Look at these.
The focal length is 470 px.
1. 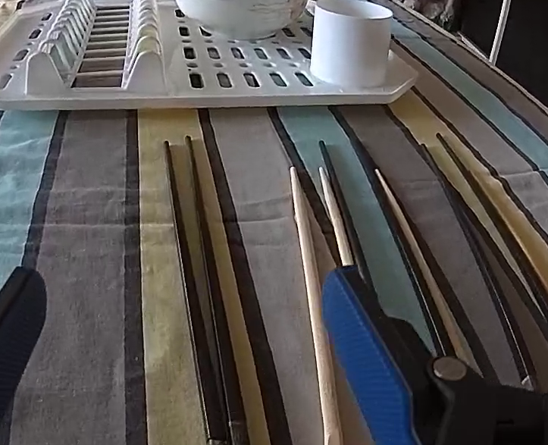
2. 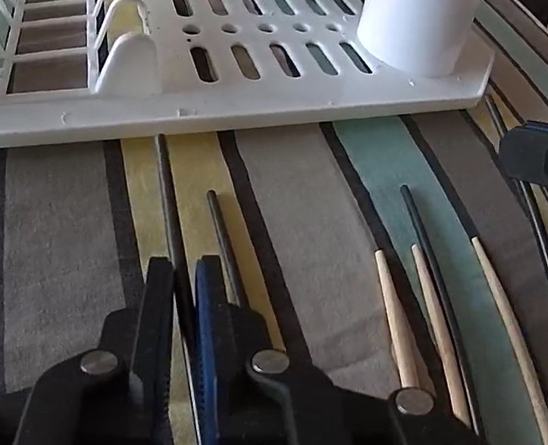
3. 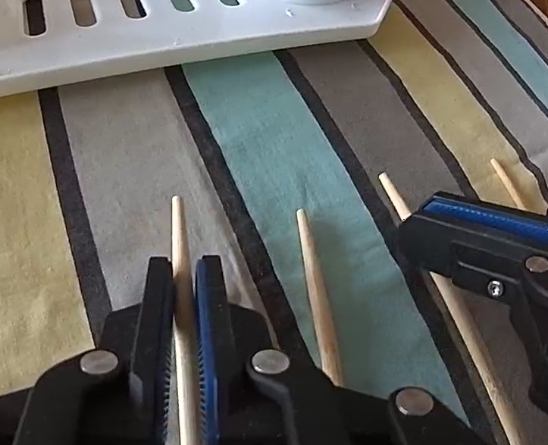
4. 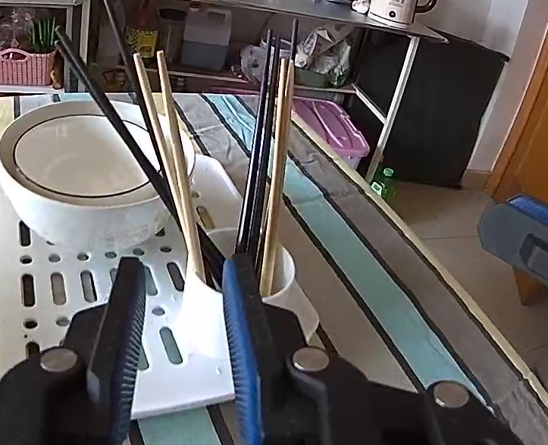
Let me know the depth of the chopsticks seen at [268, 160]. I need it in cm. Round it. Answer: 31
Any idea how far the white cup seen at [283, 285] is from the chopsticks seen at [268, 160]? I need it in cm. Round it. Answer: 9
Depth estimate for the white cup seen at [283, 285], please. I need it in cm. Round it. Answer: 29
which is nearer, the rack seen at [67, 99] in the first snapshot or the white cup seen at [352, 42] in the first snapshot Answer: rack
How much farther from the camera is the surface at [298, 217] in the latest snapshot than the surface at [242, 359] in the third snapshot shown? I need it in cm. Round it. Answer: 38
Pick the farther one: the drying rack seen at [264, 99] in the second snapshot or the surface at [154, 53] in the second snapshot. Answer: drying rack seen at [264, 99] in the second snapshot
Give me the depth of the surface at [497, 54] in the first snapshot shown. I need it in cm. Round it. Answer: 141
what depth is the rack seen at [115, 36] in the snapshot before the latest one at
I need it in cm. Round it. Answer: 17
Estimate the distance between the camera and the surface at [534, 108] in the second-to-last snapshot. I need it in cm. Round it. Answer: 24
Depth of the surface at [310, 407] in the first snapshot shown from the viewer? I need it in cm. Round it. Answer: 17
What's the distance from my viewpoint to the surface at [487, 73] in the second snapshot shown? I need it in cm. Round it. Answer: 26
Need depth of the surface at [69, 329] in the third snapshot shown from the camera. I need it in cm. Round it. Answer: 12
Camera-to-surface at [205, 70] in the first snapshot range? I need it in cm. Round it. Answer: 37
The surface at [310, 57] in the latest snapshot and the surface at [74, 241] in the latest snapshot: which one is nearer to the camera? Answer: surface at [74, 241] in the latest snapshot
